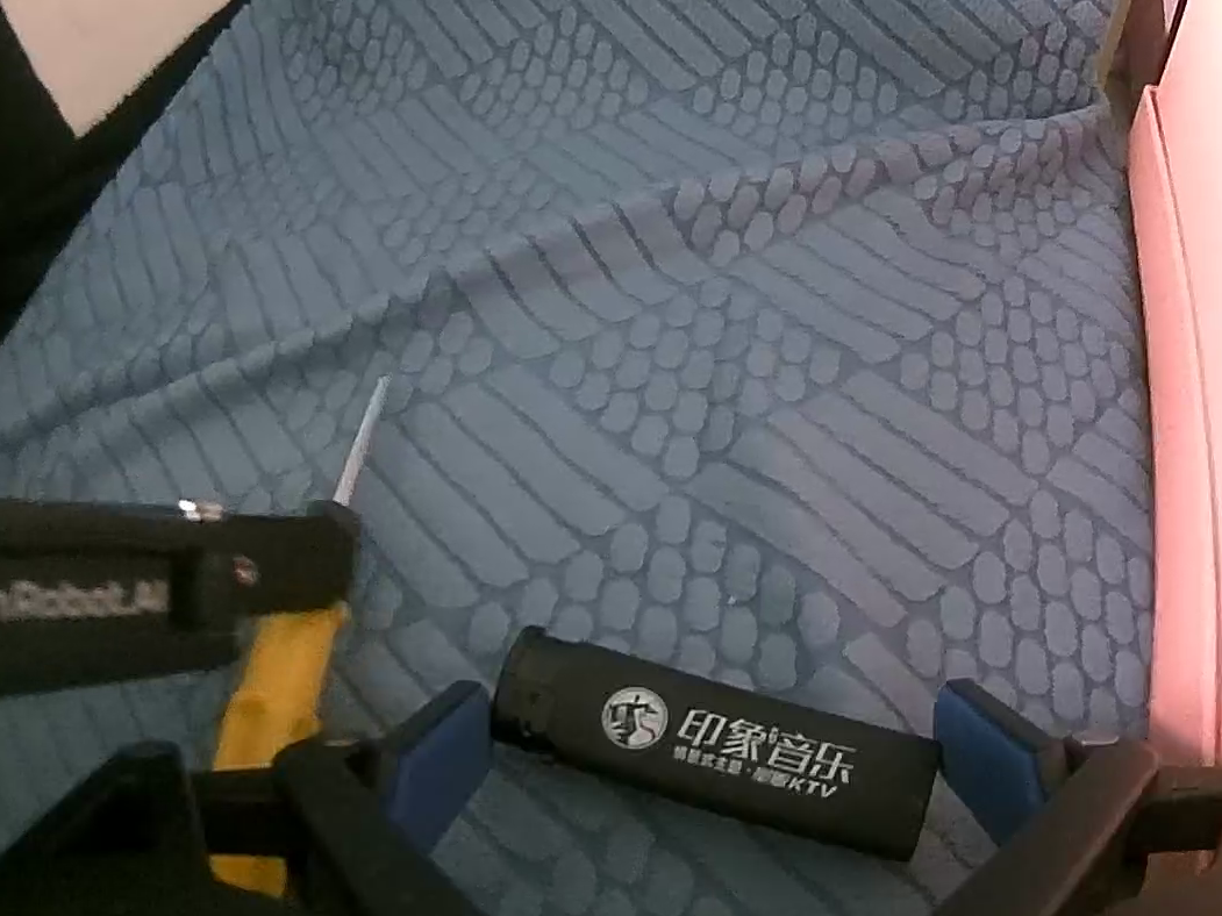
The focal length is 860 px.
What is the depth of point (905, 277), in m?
0.263
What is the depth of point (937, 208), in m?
0.277
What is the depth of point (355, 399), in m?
0.238
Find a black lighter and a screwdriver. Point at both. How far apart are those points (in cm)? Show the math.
Black lighter: at (627, 718), depth ≈ 13.6 cm
Screwdriver: at (272, 708), depth ≈ 15.5 cm
Difference in the image plane ≈ 7.6 cm
Depth difference = 15.5 − 13.6 = 1.9 cm
Total distance = √(difference in the image plane² + depth difference²) = √(7.6² + 1.9²) = 7.8 cm
